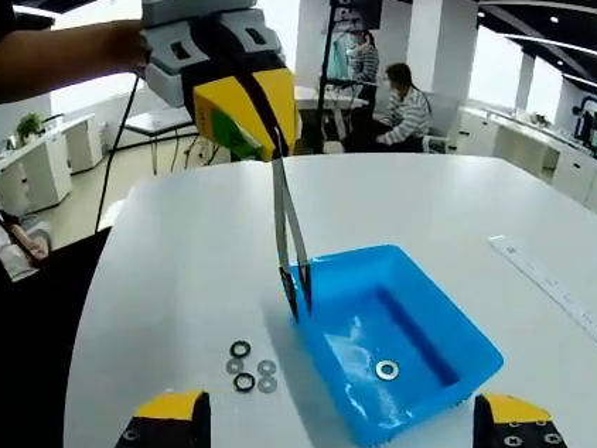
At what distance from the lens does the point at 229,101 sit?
0.121 m

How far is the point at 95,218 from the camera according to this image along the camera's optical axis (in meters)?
2.054

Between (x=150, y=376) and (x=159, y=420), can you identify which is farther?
(x=150, y=376)

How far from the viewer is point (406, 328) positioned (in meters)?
0.257

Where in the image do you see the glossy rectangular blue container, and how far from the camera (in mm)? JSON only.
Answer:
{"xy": [435, 397], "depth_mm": 146}

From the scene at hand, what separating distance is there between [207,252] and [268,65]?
28.1cm

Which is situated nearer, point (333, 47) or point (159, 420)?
point (159, 420)

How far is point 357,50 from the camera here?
5.535ft

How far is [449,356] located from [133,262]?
385 mm

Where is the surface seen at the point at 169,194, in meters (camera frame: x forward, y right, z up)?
(0.542, -0.252, 0.063)

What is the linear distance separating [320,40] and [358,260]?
4.408 metres

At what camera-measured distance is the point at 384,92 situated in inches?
94.03

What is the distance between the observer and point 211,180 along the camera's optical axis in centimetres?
59.5

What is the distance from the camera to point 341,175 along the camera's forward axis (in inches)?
24.29

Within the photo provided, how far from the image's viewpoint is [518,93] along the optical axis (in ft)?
13.334

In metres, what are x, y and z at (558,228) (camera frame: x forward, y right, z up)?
(0.461, 0.547, 0.012)

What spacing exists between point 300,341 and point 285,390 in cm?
5.3

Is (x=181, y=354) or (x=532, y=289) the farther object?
(x=532, y=289)
